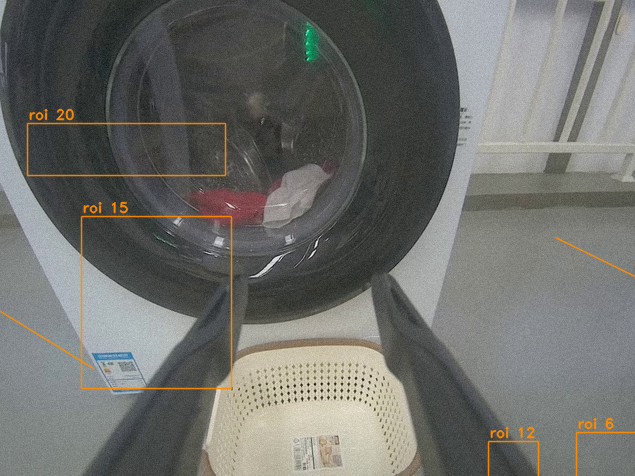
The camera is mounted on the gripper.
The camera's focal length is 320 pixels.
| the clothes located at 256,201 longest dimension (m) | 0.114 |
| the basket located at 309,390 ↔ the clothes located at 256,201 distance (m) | 0.350 |
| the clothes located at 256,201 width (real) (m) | 0.057 |
